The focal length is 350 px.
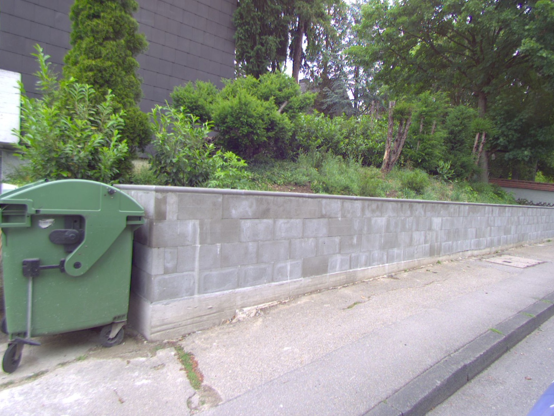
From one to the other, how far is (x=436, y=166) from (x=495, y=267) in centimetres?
575

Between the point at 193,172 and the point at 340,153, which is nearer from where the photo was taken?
the point at 193,172

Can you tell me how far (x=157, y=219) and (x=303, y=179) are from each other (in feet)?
13.6

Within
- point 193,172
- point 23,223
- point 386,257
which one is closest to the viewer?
point 23,223

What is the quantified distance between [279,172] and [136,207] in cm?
429

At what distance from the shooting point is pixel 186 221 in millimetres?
3519

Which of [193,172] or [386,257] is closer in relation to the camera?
[193,172]

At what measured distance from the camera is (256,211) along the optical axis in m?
4.07

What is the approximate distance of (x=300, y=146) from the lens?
799 cm

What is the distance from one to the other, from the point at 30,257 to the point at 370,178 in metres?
7.65

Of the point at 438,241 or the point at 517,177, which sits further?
the point at 517,177

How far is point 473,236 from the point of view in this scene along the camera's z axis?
813cm

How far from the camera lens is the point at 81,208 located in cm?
282

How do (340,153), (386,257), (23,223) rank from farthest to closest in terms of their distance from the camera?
1. (340,153)
2. (386,257)
3. (23,223)

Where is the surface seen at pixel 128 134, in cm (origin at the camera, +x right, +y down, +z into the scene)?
(-206, -98, 493)

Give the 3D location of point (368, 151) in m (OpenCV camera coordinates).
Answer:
(3.01, -1.77, 11.61)

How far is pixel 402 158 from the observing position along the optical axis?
1157cm

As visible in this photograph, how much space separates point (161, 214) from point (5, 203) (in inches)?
45.9

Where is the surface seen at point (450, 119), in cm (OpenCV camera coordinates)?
(664, -326, 1346)

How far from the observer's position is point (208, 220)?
366 centimetres

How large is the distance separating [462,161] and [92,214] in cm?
1323

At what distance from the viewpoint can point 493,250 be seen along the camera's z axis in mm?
8901

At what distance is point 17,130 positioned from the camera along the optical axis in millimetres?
3926
